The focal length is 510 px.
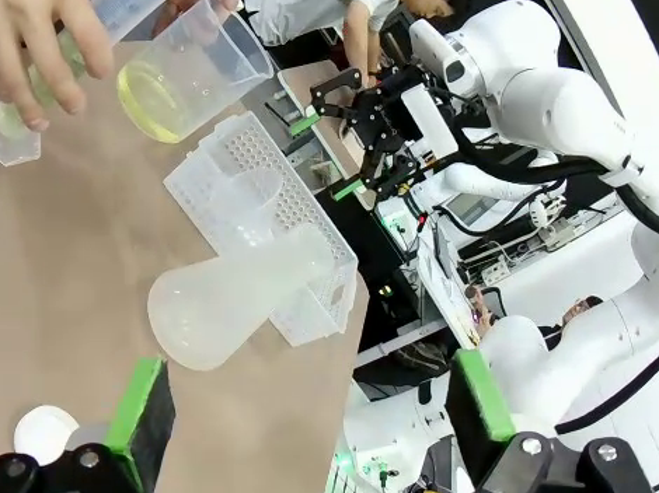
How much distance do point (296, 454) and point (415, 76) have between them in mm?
436

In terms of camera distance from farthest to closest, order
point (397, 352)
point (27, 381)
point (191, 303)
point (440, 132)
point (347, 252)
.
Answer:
point (397, 352) → point (347, 252) → point (440, 132) → point (191, 303) → point (27, 381)

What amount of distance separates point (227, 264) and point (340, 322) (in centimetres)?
23.6

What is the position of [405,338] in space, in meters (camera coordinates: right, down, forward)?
(0.332, 0.398, 2.163)

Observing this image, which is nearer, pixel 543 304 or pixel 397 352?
pixel 397 352

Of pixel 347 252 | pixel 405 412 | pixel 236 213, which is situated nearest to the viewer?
pixel 236 213

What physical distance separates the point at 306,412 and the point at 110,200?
1.083 feet

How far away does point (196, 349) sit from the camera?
436 millimetres

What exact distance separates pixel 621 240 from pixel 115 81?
4.365m

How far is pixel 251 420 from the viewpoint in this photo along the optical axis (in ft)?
1.616

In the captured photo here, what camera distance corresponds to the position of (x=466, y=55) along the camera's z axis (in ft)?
1.644

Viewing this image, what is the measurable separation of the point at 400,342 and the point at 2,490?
2166 mm

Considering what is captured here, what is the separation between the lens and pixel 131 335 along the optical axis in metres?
0.407

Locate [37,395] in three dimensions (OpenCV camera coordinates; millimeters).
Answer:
(-198, 104, 297)

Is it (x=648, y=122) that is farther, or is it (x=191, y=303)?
(x=648, y=122)

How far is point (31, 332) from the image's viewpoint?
0.318 meters

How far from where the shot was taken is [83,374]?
342 millimetres

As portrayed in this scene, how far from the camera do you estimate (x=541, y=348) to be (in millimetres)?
786

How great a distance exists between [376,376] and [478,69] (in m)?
2.105

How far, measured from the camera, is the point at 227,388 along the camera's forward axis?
0.488 metres

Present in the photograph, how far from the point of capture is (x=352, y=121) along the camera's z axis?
560mm

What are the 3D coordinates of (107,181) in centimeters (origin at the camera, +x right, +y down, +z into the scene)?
(-22.3, -6.4, 47.4)
